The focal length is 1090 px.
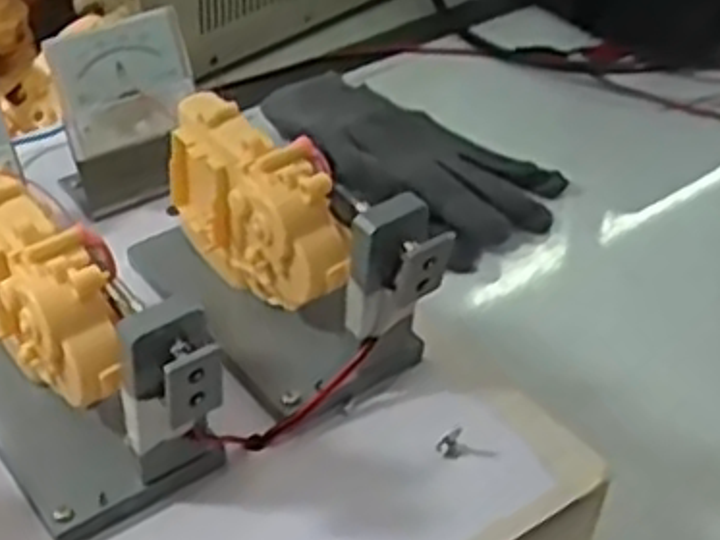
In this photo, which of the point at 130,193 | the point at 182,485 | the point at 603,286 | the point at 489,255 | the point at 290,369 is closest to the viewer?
the point at 182,485

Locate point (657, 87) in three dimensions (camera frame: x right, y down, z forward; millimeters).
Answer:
(198, -123, 765)

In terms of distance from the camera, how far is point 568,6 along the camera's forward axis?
2.755ft

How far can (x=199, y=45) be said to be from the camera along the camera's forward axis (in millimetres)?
719

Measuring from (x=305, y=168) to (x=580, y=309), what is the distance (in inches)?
15.00

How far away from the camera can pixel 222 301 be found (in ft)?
1.496

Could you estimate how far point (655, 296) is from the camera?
2.421ft

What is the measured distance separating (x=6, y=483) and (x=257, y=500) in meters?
0.091

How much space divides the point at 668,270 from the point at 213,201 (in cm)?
37.8

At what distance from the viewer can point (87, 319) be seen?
1.148 ft

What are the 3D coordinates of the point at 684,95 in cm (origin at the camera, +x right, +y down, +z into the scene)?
(21.7, -11.8, 77.0)

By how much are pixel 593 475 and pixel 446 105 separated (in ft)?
1.361

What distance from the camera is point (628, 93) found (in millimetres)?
760

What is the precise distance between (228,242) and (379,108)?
0.270 m

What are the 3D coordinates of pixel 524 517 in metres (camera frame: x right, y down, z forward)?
(0.057, 0.087, 0.392)

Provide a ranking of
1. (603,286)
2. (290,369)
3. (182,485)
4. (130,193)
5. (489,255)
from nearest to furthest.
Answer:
(182,485) → (290,369) → (130,193) → (489,255) → (603,286)

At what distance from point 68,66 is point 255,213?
0.468 feet

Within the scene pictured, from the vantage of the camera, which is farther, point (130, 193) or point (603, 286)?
point (603, 286)

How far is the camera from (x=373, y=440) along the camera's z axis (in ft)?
1.360

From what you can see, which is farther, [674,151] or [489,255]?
[674,151]

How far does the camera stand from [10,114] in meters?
0.617

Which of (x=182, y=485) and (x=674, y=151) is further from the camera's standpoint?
(x=674, y=151)

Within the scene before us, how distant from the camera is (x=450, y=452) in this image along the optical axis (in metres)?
0.412
